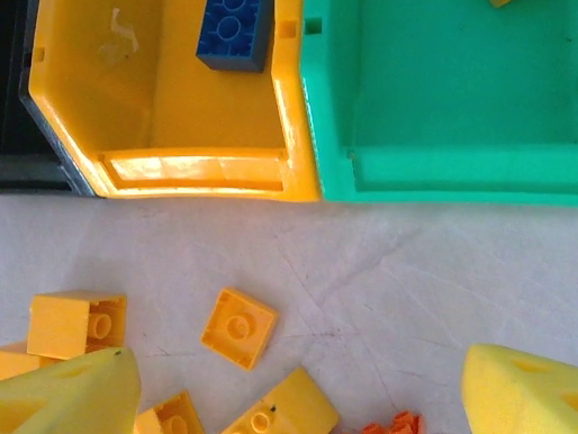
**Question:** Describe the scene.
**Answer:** Black, yellow-orange and green plastic bins stand side by side at the top of a scuffed light grey surface, with a dark blue brick in the middle one. Several yellow-orange toy bricks lie loose in front of them, along with a small orange-red object at the bottom edge. Two yellow gripper fingertips show in the lower corners.

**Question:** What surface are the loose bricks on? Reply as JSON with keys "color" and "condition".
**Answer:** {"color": "light grey", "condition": "scuffed"}

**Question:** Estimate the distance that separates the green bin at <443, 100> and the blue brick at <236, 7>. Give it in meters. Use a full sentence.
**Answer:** The green bin at <443, 100> and the blue brick at <236, 7> sit about 0.118 m from each other.

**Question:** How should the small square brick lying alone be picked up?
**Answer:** Grip it gently by two opposite sides.

